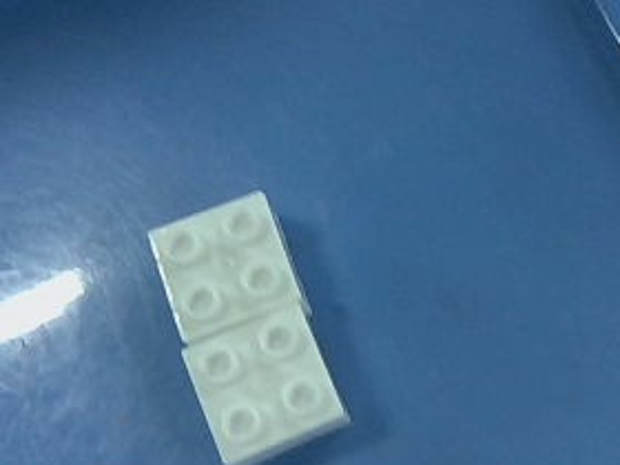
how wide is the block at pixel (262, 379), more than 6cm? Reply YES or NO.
NO
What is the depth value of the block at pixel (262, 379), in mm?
259
